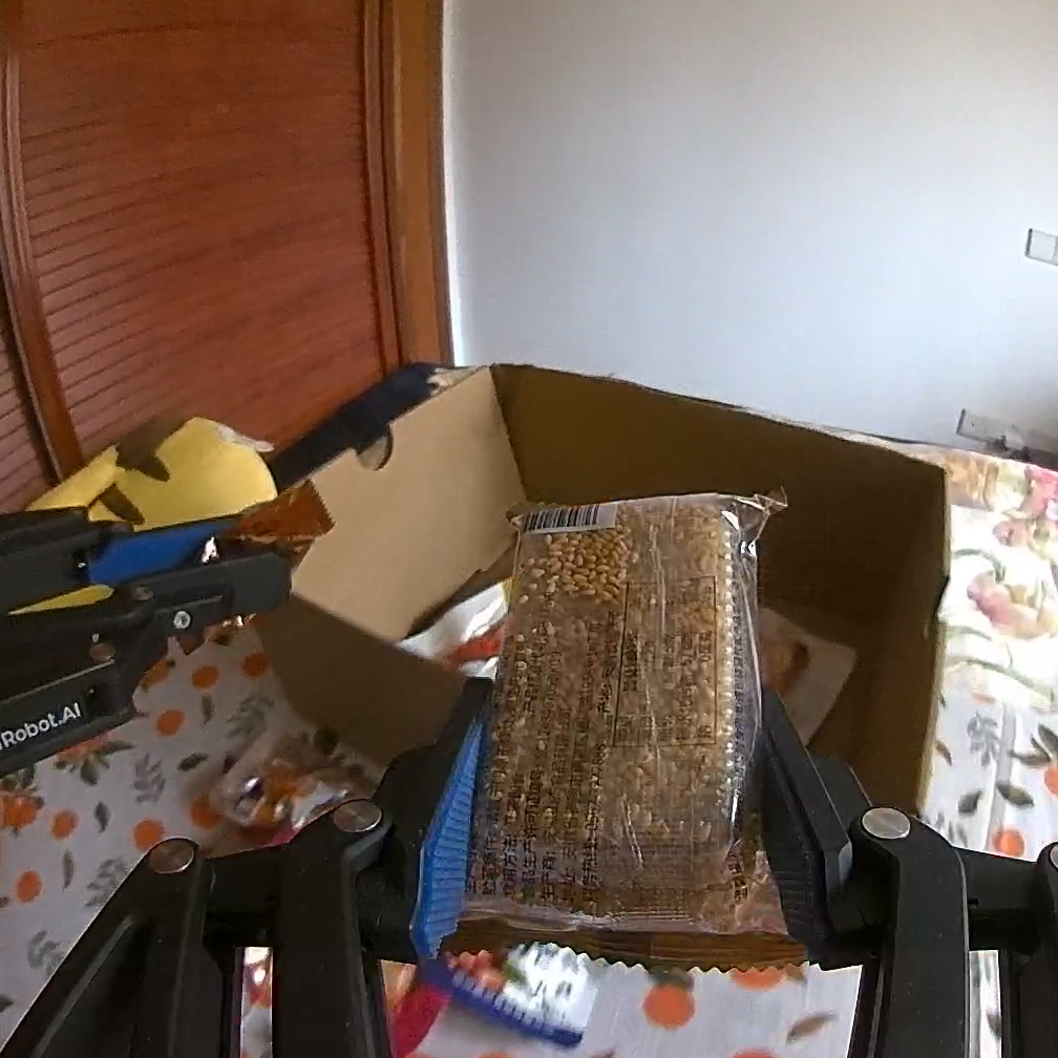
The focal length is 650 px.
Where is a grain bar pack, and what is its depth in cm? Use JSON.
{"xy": [637, 674], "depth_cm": 10.5}
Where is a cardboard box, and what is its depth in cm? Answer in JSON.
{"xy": [847, 506], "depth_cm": 36.3}
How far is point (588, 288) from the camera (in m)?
2.036
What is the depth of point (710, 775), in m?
0.091
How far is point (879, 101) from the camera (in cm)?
139.5
